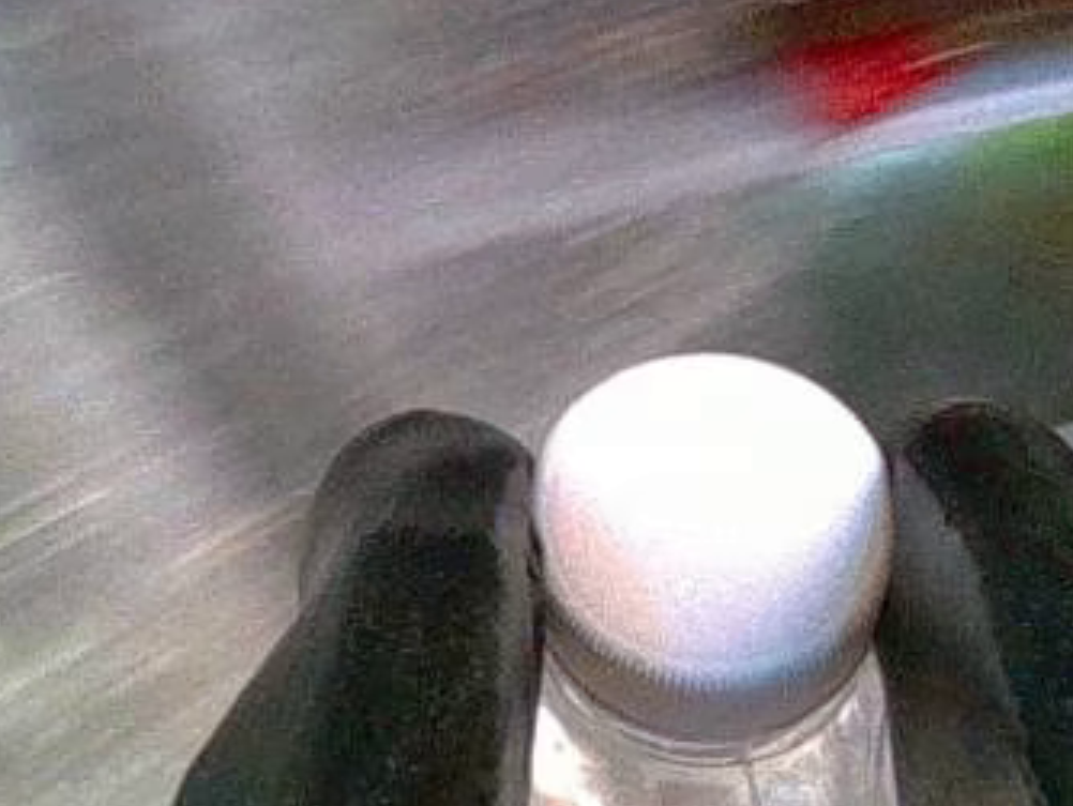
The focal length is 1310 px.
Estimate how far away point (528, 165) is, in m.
0.233
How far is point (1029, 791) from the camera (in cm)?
6.3
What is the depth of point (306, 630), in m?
0.070
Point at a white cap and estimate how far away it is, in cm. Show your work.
Location: (708, 492)
Edge pixels: (713, 354), (713, 740)
Size in the image = 740 − 354 = 386 px
Physical size ≈ 2.8 cm
Depth = focal length × physical size ÷ size in the image = 1310 × 2.8 ÷ 386 = 9.5 cm
